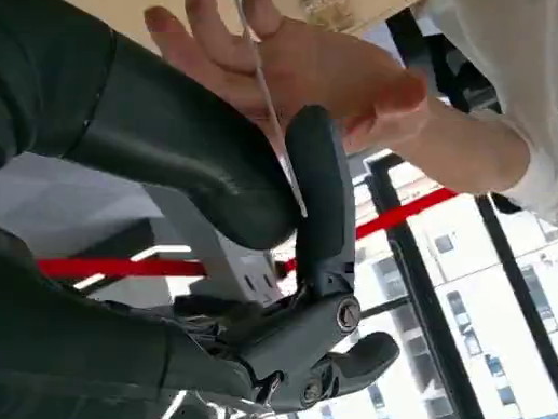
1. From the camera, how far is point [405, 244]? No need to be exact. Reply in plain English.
It's roughly 3.4 m from the lens.
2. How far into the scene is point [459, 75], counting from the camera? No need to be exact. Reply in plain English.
It's roughly 1.0 m from the lens.
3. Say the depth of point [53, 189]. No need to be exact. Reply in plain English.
Approximately 2.5 m.
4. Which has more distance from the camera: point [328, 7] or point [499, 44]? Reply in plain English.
Point [499, 44], it's more distant.
